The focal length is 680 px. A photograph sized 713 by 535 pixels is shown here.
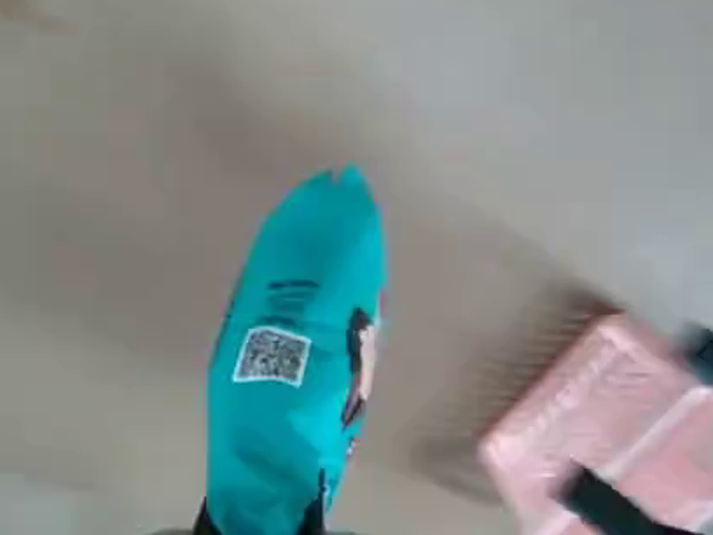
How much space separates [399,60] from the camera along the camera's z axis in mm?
543

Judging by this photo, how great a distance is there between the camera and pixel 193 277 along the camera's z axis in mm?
572

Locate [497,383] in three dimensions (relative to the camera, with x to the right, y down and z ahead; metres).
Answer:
(0.157, 0.131, 0.771)

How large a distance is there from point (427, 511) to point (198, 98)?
0.586 m

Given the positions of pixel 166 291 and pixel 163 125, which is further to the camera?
pixel 166 291

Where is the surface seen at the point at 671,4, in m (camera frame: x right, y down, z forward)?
(0.271, -0.226, 0.606)

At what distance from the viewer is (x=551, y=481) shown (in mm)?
720

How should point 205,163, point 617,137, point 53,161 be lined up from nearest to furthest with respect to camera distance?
point 53,161 → point 205,163 → point 617,137

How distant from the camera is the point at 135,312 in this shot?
56.9 centimetres

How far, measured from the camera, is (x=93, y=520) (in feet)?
2.184

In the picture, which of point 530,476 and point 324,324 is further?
point 530,476

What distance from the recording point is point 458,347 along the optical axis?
2.366 feet

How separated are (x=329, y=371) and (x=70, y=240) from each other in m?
0.446

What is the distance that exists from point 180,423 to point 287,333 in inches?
21.69

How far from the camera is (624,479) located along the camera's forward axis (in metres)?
0.712

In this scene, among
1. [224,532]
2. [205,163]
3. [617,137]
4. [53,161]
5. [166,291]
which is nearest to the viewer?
[224,532]

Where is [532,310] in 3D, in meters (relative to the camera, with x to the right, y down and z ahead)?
(0.185, 0.046, 0.732)

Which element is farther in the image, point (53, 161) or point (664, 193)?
point (664, 193)

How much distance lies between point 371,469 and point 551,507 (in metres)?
0.195

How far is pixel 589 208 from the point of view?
69.0cm

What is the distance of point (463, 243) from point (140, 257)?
11.80 inches

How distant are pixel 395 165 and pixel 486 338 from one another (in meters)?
0.239

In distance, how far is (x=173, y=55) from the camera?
48.0cm
